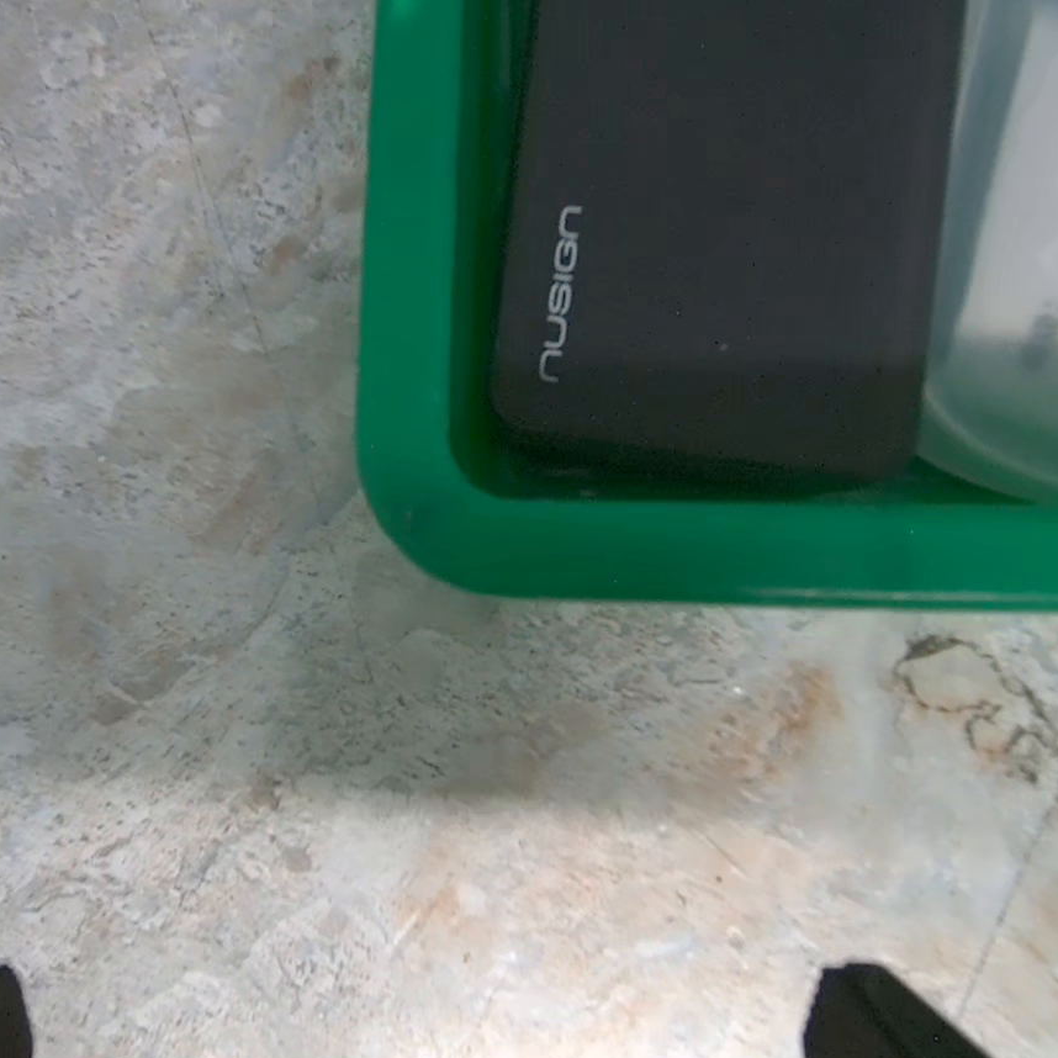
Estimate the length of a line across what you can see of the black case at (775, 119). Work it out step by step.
True size ≈ 6.8 cm
Edge pixels: (526, 87), (947, 142)
Size in pixels = √((947 - 526)² + (142 - 87)²) = 425 px
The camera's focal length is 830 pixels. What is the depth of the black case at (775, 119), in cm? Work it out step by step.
Distance = focal length · true size / size in pixels = 830 · 6.8 / 425 = 13.3 cm
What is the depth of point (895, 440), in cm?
12.9
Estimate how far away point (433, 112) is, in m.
0.104
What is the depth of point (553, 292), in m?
0.136
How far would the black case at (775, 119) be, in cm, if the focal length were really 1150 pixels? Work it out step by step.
Distance = focal length · true size / size in pixels = 1150 · 6.8 / 425 = 18.4 cm
